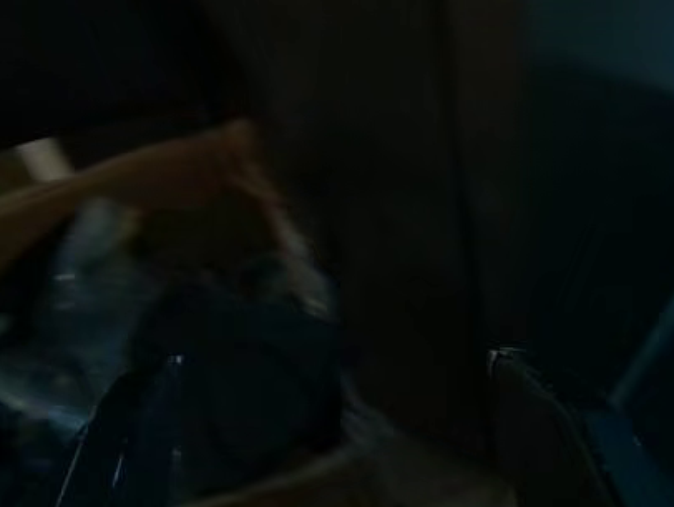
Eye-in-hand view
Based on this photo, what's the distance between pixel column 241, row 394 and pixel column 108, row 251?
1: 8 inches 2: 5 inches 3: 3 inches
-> 1
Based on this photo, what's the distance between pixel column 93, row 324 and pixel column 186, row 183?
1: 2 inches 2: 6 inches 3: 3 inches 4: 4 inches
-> 2
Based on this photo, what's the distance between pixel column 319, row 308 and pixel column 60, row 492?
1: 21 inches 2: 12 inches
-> 2
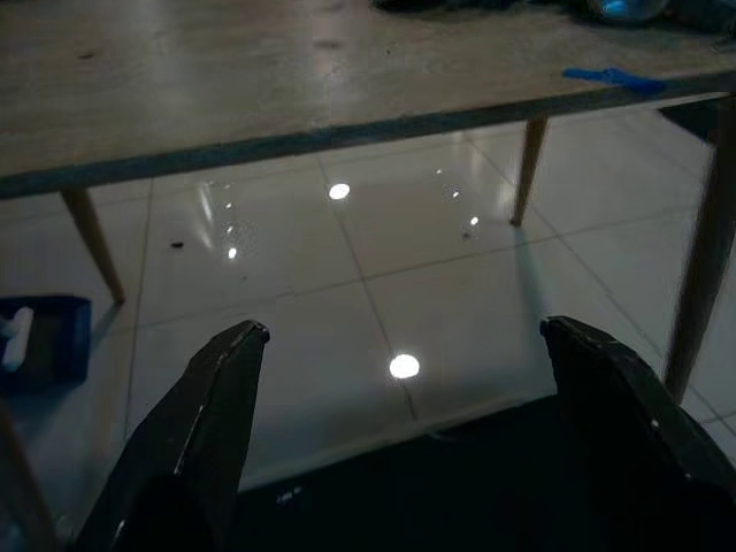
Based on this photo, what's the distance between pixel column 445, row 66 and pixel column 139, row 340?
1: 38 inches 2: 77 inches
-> 1
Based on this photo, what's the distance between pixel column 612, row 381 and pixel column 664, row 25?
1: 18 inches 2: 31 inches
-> 1
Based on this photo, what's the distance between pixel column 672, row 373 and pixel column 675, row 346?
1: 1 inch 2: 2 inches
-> 2
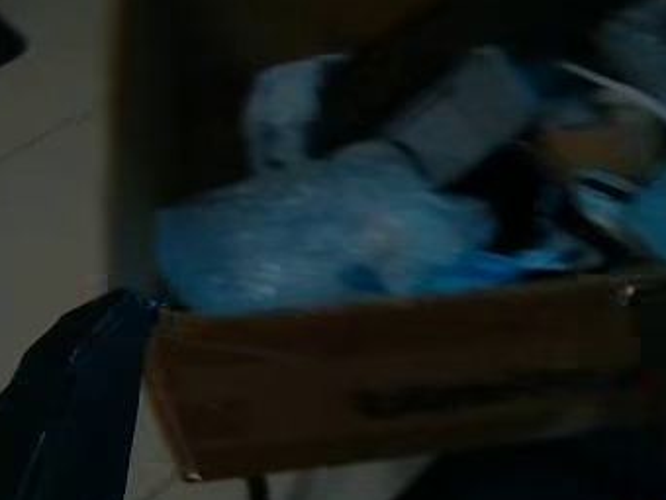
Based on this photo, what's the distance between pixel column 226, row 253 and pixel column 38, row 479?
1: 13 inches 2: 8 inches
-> 1
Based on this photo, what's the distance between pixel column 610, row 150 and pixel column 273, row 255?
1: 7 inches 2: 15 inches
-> 1
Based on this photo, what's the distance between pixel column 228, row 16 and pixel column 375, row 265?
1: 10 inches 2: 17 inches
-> 1
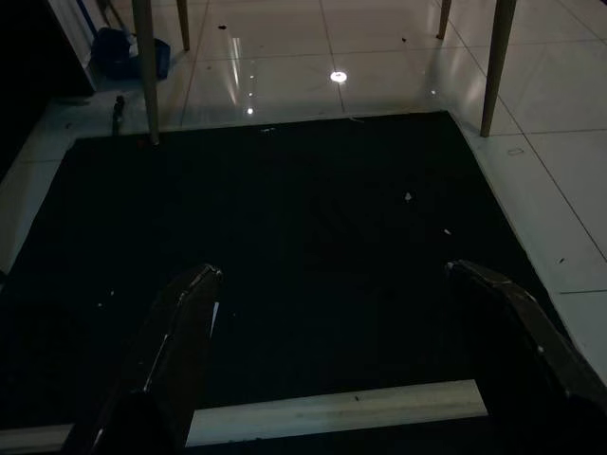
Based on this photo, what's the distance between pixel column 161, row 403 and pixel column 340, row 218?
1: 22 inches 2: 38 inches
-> 2
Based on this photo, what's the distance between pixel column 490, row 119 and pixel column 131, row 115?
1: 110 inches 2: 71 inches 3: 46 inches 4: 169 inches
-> 3
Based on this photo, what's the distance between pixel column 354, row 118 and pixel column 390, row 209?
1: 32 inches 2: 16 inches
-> 2
